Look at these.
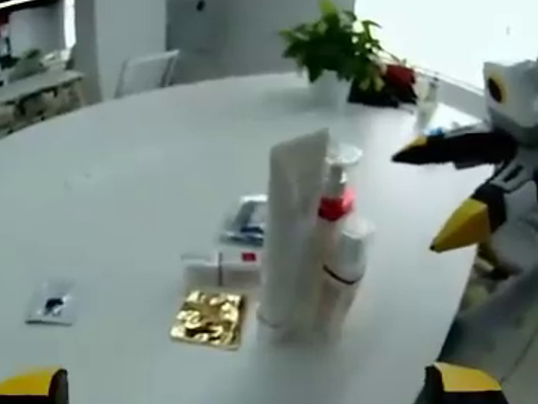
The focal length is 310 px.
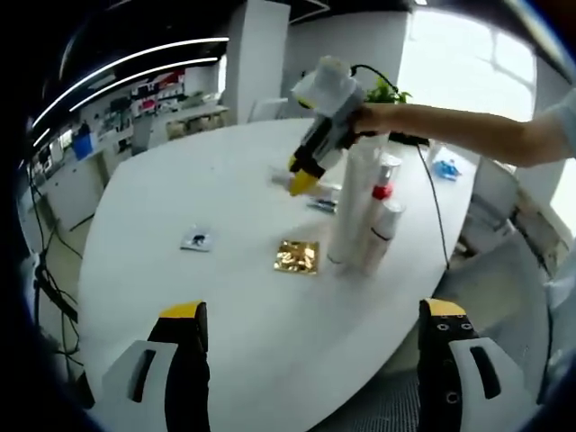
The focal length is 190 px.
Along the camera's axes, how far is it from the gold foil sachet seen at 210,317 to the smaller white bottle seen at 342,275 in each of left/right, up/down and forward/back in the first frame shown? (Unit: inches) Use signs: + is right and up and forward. [4.1, 1.9, -2.7]
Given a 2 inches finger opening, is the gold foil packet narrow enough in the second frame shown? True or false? False
